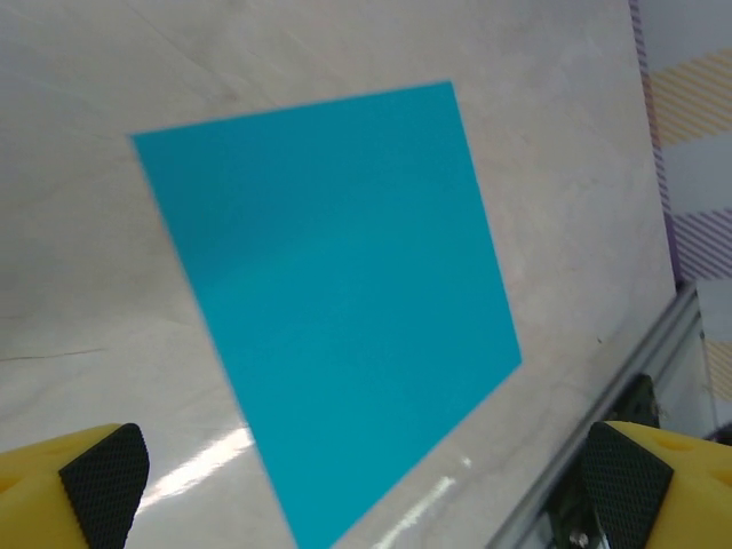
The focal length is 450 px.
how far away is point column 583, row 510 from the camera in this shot approx. 33.8 centimetres
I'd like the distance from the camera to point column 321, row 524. approx. 19.9 centimetres
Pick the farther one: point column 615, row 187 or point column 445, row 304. point column 615, row 187
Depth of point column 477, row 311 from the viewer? approx. 27.6 centimetres
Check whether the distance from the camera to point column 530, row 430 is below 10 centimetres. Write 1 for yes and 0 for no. 0
